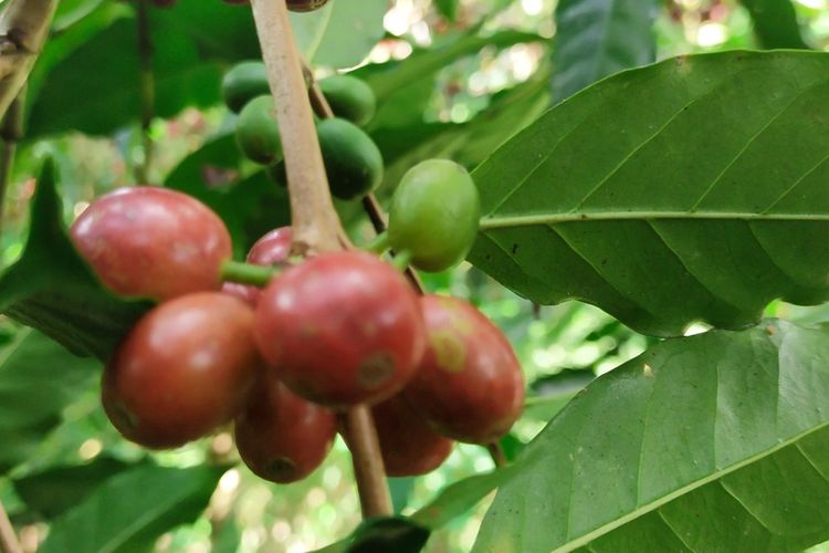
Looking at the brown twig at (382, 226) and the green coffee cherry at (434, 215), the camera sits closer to the green coffee cherry.
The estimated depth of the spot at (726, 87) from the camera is 0.155 m.
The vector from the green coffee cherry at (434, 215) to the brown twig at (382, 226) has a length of 0.029 m.
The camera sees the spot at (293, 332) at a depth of 0.110 m.
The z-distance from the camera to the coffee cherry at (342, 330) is 0.110 m.
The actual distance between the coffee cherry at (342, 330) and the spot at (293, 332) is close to 0.004 m.
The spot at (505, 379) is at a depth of 0.125 m.
